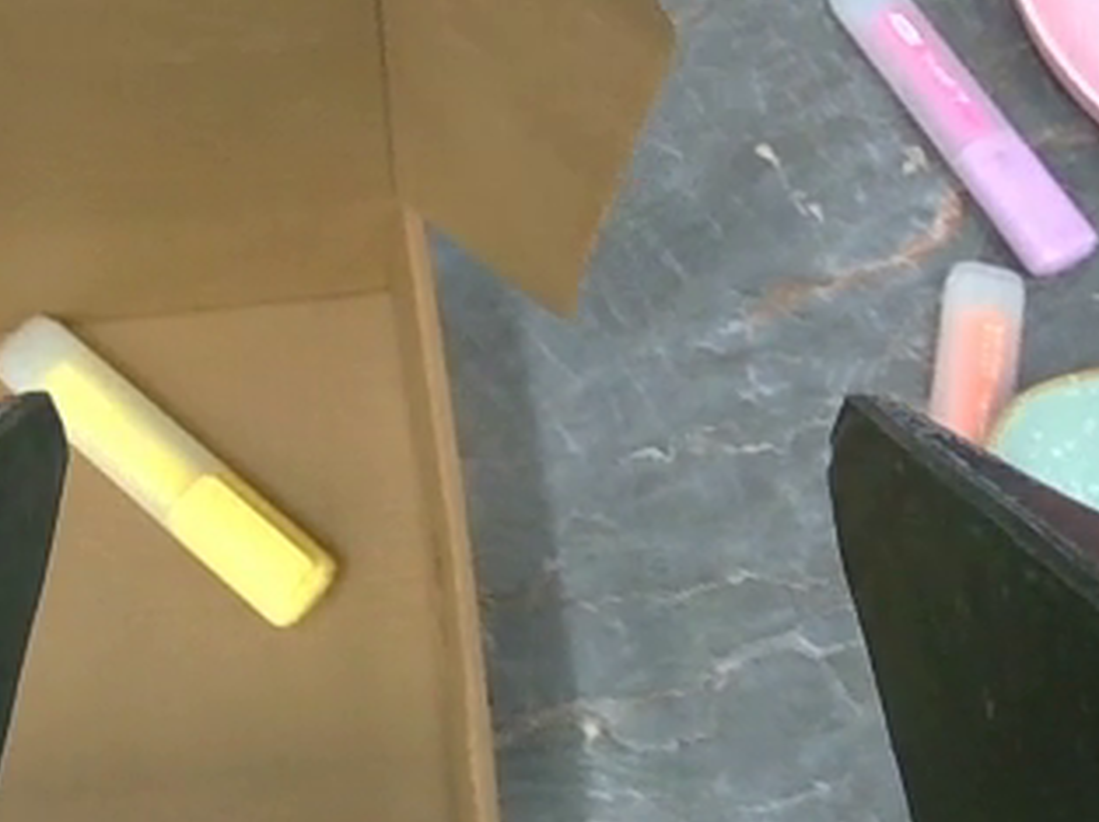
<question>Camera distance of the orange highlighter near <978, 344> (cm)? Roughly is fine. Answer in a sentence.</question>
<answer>The z-distance from the camera to the orange highlighter near <978, 344> is 40 cm.</answer>
